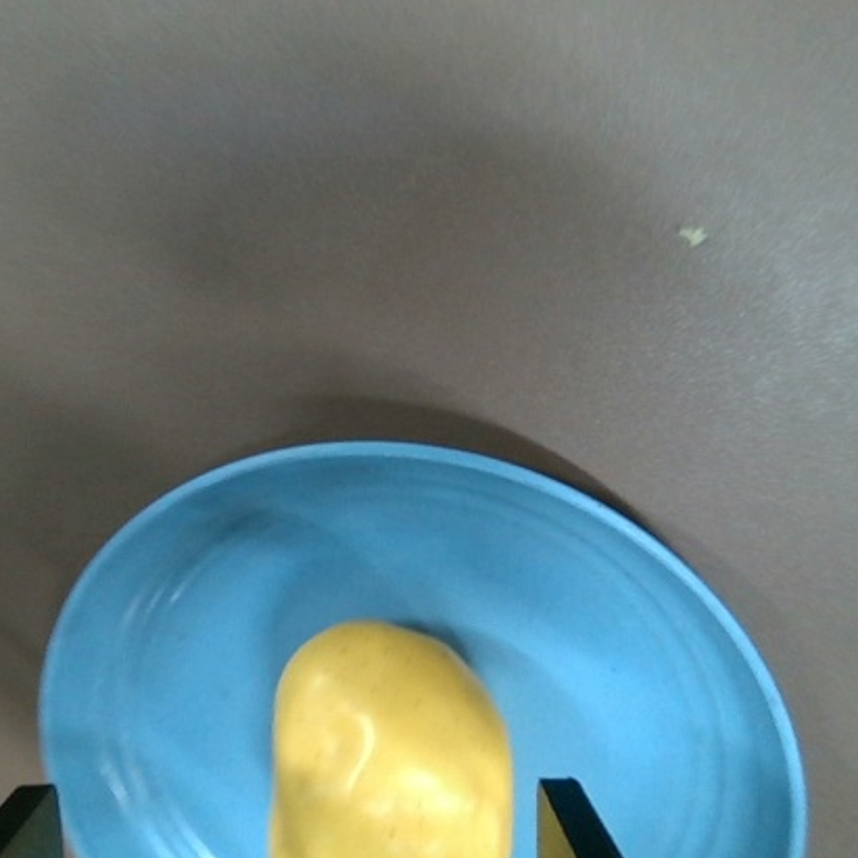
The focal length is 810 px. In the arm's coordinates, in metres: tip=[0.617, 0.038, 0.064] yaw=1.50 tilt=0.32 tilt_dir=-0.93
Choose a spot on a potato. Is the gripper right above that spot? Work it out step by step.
Potato: pixel (389, 796)
Going straight down, the gripper lands at: (319, 757)
Gap right in the picture ≈ 0.015 m
Gap up in the picture ≈ -0.006 m
Picture right, in the arm's axes = (cos(yaw), sin(yaw)) = (cos(1.50), sin(1.50)) = (0.071, 0.997)
Picture up, in the arm's axes = (-sin(yaw), cos(yaw)) = (-0.997, 0.071)
Move = gap right × picture right + gap up × picture up = 0.015 × (0.071, 0.997) + (-0.006) × (-0.997, 0.071) = (0.007, 0.015) m
Goal = tip + move = (0.617, 0.038) + (0.007, 0.015) = (0.624, 0.053) m
Length of the move = √(0.007² + 0.015²) = 0.017 m
Lined up (within 0.02 m)? 0.017 < 0.02, so yes
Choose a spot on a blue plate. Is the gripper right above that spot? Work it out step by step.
Blue plate: pixel (662, 627)
Going straight down, the gripper lands at: (319, 757)
Gap right in the picture ≈ 0.074 m
Gap up in the picture ≈ 0.019 m
Picture right, in the arm's axes = (cos(yaw), sin(yaw)) = (cos(1.50), sin(1.50)) = (0.071, 0.997)
Picture up, in the arm's axes = (-sin(yaw), cos(yaw)) = (-0.997, 0.071)
Move = gap right × picture right + gap up × picture up = 0.074 × (0.071, 0.997) + 0.019 × (-0.997, 0.071) = (-0.014, 0.075) m
Goal = tip + move = (0.617, 0.038) + (-0.014, 0.075) = (0.603, 0.113) m
Length of the move = √((-0.014)² + 0.075²) = 0.076 m
Lined up (within 0.02 m)? 0.076 ≥ 0.02, so no
